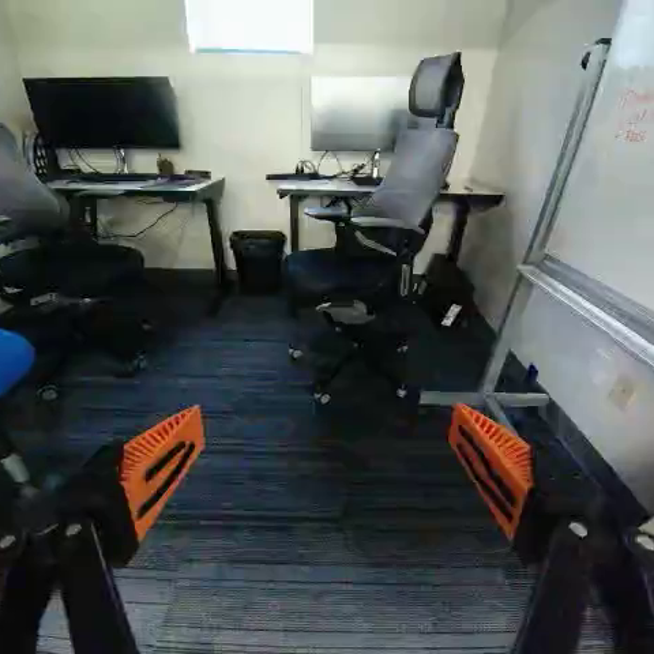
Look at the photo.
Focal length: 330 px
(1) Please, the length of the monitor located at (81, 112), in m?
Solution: 0.805 m
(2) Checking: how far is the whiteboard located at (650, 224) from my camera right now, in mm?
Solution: 662 mm
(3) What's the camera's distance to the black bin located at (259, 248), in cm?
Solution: 219.9 cm
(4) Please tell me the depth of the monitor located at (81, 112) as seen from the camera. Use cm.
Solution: 181.7 cm
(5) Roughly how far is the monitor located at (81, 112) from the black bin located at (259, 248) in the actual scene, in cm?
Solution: 122.3 cm
